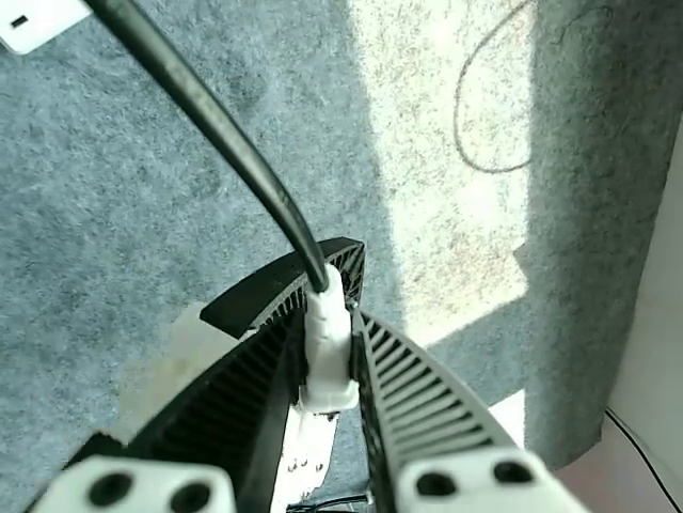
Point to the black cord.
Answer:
(215, 119)

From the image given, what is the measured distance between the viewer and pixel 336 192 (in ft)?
0.864

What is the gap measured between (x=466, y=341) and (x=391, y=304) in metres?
0.097

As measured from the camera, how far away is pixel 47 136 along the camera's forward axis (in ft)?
0.639

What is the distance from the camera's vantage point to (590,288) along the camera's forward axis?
0.420m

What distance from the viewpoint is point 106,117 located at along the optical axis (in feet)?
0.656

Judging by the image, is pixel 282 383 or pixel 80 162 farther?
pixel 80 162

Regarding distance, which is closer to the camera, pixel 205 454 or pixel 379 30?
pixel 205 454

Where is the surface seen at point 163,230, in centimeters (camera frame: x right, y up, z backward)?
(-8.7, 1.3, -23.5)

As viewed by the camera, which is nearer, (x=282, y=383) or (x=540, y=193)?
(x=282, y=383)

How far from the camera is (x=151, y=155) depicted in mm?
215

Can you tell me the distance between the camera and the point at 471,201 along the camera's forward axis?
308 millimetres

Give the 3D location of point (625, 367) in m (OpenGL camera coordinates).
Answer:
(0.306, -0.118, -0.521)

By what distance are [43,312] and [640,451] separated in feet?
2.005

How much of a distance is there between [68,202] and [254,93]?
0.309ft

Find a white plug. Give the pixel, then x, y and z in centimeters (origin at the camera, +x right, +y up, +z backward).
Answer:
[328, 364], at (-0.3, -2.6, -11.9)

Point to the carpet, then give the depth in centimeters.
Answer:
(118, 224), 22.5 centimeters

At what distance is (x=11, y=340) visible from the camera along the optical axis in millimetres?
234

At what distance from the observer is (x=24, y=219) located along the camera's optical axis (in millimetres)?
208

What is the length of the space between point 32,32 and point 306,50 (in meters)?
0.106
